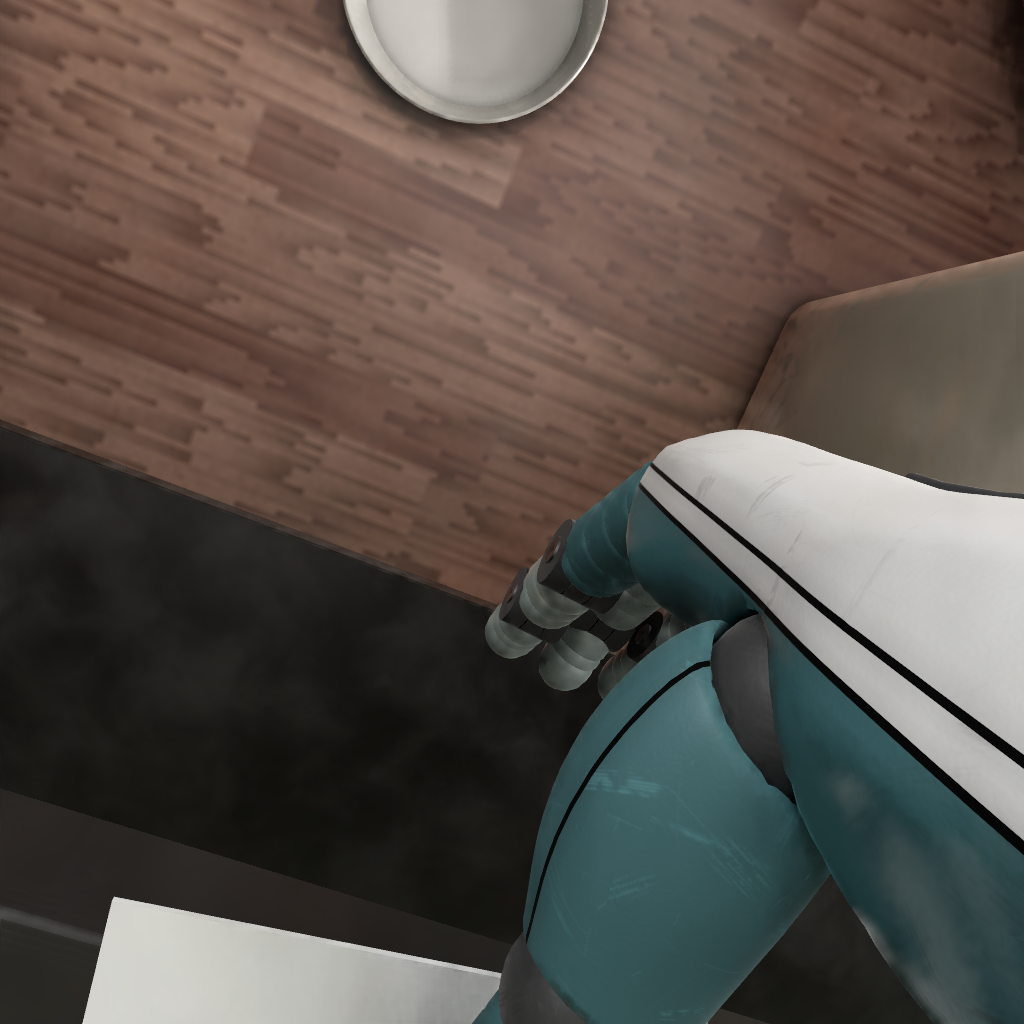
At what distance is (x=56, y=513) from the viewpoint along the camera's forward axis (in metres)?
0.58

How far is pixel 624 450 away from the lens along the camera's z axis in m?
0.88

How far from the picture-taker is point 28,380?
0.81m

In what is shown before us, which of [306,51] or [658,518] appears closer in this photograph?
[658,518]

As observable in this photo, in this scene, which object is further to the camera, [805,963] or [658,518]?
[805,963]

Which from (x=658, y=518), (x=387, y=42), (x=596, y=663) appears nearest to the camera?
(x=658, y=518)

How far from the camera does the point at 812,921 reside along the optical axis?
69.8 centimetres

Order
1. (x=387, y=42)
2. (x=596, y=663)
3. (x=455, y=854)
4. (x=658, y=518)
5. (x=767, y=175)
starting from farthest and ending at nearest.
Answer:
(x=767, y=175)
(x=387, y=42)
(x=455, y=854)
(x=596, y=663)
(x=658, y=518)

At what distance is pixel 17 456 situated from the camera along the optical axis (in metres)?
0.57

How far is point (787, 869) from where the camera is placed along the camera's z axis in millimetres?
84

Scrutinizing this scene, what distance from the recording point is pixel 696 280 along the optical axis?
851 millimetres

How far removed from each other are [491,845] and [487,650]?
0.528 feet

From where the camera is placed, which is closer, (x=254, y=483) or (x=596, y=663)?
(x=596, y=663)

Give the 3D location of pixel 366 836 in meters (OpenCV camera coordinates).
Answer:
(-0.112, 0.249, 0.648)

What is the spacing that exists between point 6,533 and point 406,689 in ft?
0.97

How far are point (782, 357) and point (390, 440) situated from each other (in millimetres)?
399

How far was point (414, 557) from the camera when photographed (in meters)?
0.88

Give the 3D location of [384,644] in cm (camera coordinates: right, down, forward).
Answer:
(-9.3, 9.7, 61.8)

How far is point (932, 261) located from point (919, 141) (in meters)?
0.12

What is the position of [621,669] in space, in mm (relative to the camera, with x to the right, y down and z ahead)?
(28, 40, 217)

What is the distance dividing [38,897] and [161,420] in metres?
0.76

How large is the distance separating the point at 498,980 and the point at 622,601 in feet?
0.29

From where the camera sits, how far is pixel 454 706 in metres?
0.63
